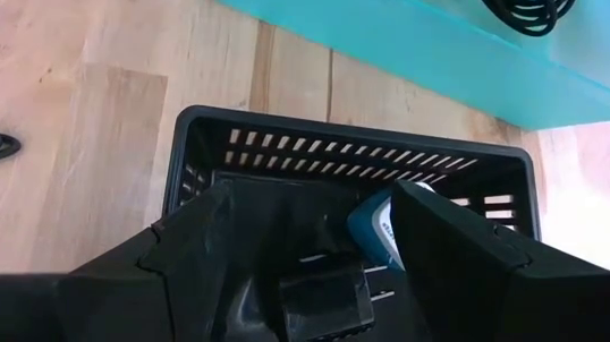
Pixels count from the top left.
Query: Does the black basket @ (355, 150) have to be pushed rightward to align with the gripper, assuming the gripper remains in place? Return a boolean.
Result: false
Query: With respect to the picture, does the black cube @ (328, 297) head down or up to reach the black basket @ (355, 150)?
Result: up
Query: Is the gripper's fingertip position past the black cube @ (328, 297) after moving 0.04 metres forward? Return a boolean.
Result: true
